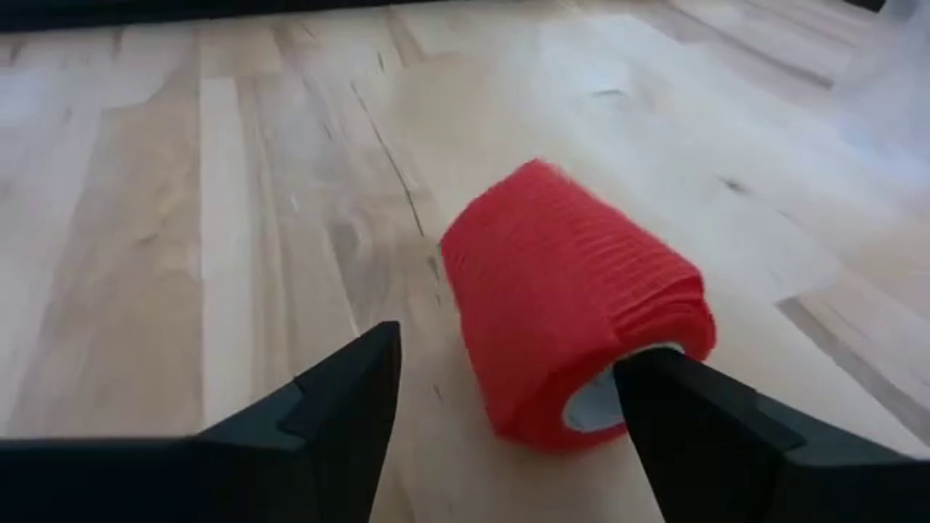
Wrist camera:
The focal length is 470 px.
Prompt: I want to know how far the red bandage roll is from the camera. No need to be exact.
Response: It's about 3 inches away.

